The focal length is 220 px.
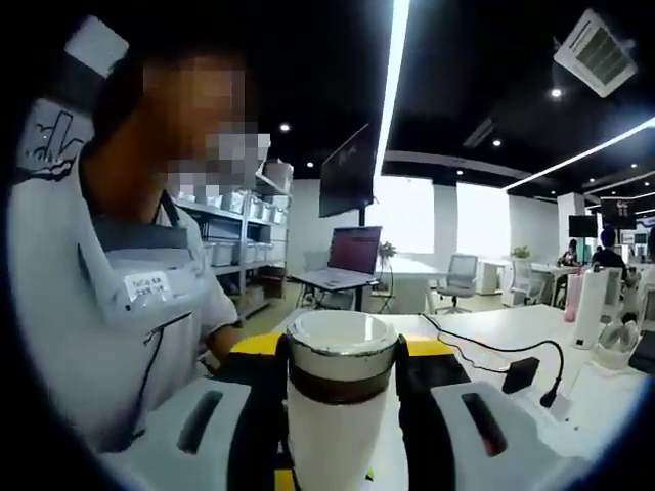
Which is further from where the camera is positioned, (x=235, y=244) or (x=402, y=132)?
(x=402, y=132)

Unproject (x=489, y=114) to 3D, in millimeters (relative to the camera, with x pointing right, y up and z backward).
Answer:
(2153, 1783, -2133)

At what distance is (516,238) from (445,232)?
75.20 inches

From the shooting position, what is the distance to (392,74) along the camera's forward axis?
1.560 m

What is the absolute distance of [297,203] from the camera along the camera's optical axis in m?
4.660

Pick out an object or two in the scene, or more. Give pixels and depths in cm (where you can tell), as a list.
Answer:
- laptop (348, 257): 105.7 cm
- white cup lid (341, 342): 9.2 cm
- brown band (341, 389)

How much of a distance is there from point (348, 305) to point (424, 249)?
9.485 feet

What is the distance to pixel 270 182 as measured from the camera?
8.706 ft

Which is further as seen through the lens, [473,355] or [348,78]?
[348,78]

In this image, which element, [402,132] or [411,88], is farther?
[402,132]

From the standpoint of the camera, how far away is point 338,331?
102 millimetres

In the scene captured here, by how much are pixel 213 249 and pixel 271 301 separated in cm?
138.5

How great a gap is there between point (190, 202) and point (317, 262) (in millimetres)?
1526

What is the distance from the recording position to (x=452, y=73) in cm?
165.4

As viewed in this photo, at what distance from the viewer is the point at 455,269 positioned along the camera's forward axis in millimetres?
2767

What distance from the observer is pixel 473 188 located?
426.7 centimetres

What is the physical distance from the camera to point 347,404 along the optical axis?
0.081 m

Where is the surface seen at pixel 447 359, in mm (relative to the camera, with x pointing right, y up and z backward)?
(46, -51, -73)
